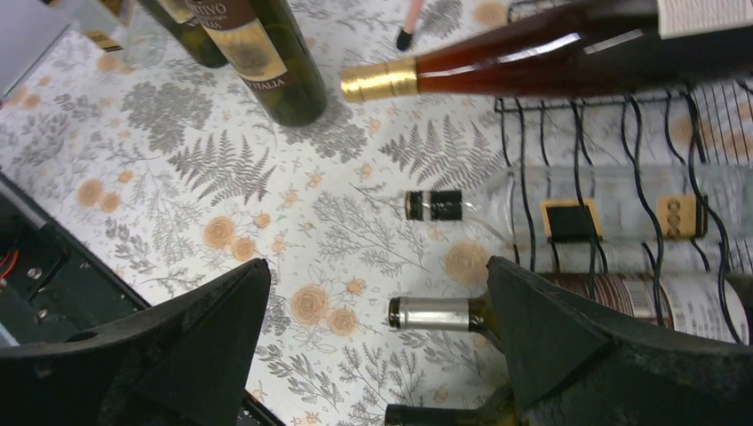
| the black cap at (x=446, y=200) longest dimension | 5.0 cm |
| nearer of the green wine bottle at (x=186, y=24) and the wine rack | The wine rack |
| viewer distance to the black cap at (x=446, y=200) | 34.7 cm |
